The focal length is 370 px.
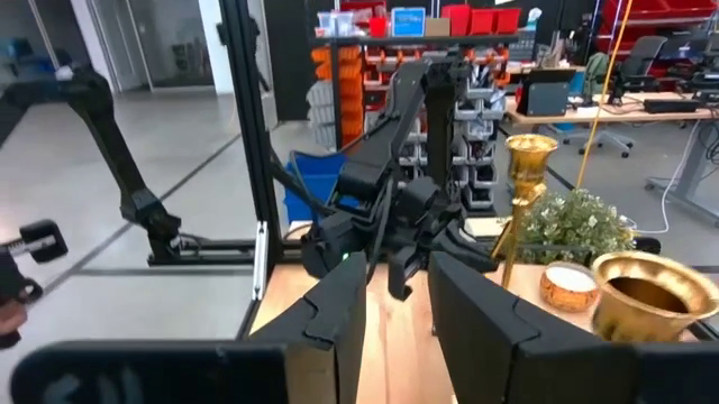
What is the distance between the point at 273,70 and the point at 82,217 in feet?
8.856

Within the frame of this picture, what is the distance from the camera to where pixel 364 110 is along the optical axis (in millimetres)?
2522

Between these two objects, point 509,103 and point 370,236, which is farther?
point 509,103

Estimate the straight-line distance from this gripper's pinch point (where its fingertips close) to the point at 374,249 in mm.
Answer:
369

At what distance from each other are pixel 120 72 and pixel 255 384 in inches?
248.60

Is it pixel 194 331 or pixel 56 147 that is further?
pixel 56 147

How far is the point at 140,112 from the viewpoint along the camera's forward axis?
204.19 inches

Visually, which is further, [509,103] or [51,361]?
[509,103]

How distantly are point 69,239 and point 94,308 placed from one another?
0.953m

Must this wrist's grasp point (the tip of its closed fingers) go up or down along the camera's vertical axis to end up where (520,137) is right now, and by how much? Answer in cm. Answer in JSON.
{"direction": "up", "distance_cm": 6.6}

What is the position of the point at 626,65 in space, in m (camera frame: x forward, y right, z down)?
(3.515, 2.572, -1.351)

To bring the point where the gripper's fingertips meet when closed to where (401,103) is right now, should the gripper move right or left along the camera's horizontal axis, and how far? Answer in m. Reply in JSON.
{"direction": "right", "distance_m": 0.046}

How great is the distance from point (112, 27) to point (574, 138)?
6.037 metres

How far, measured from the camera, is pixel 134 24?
4926 mm

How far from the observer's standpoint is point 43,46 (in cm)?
453.3

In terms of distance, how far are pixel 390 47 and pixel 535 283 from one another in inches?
77.27

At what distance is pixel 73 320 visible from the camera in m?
1.847

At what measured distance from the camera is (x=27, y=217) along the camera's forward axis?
287.3 cm

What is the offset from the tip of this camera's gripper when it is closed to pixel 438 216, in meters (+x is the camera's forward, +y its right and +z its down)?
(0.380, 0.092, -0.003)

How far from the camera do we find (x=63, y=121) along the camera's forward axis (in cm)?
522.9

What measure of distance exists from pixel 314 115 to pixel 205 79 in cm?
330.0

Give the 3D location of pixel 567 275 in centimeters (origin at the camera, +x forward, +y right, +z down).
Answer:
(44.2, 25.1, 8.7)

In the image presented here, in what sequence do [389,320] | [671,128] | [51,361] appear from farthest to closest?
[671,128] > [389,320] > [51,361]

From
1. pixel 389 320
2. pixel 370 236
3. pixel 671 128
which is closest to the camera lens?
pixel 370 236

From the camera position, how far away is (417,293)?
0.696 metres

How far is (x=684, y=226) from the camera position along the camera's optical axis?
2.444 m

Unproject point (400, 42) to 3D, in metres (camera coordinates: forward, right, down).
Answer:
(2.085, 0.222, -0.931)
